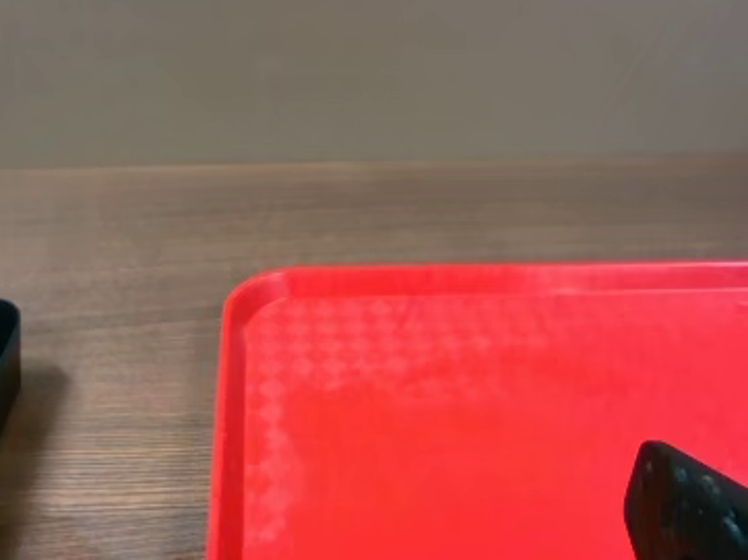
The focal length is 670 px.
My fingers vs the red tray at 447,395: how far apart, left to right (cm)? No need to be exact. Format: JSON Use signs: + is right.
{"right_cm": 8}
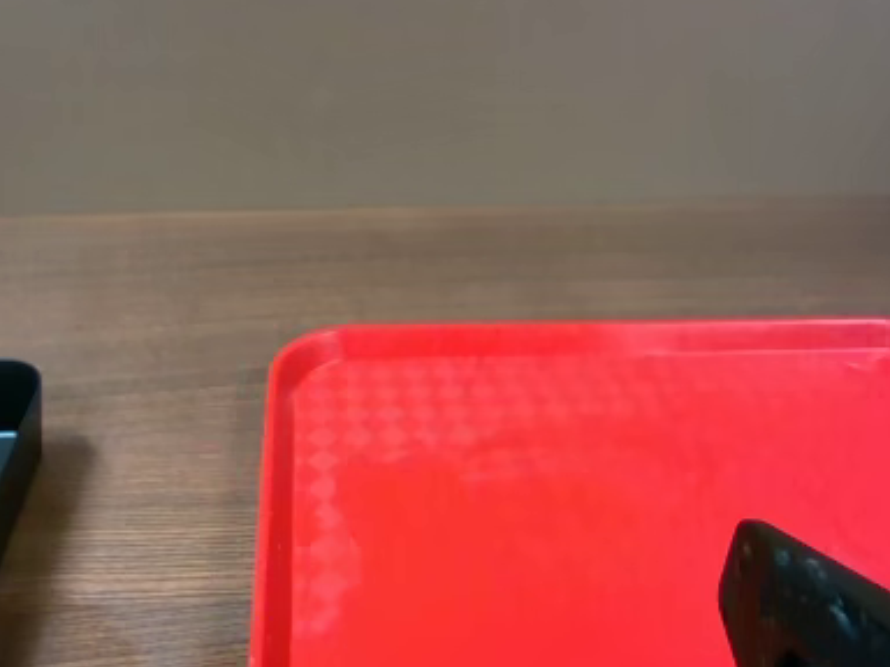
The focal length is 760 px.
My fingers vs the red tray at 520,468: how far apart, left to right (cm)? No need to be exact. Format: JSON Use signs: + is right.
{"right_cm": 8}
